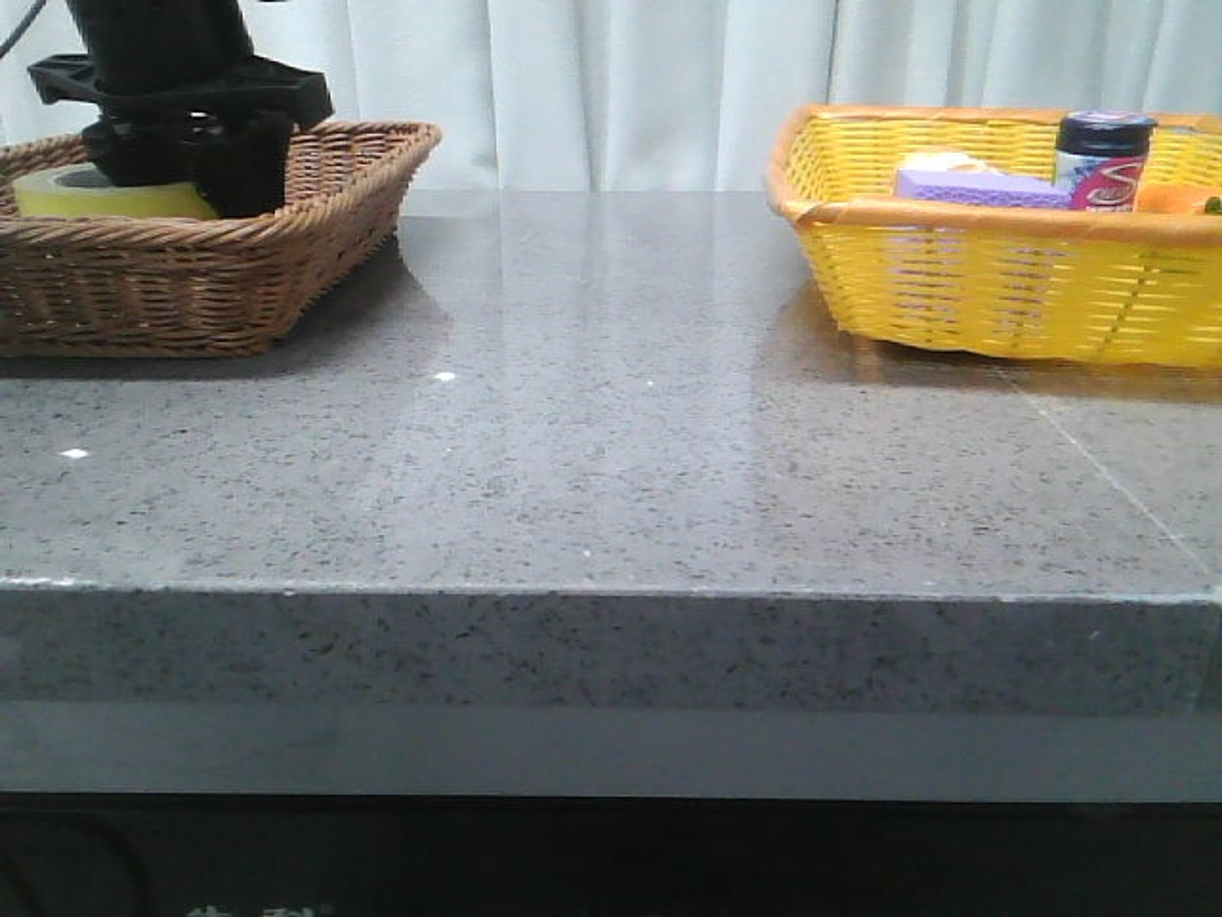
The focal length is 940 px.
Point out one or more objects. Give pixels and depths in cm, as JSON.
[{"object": "yellow woven basket", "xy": [980, 279], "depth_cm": 35.9}]
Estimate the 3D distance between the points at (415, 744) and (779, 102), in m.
0.671
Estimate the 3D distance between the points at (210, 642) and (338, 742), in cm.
5.9
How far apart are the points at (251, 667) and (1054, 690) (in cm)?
22.3
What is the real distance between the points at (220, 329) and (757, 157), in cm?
55.1
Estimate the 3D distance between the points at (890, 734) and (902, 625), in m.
0.058
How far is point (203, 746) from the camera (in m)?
0.296
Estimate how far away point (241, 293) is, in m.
0.387
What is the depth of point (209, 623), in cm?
25.6
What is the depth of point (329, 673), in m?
0.262
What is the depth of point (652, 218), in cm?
84.9
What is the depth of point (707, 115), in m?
0.830
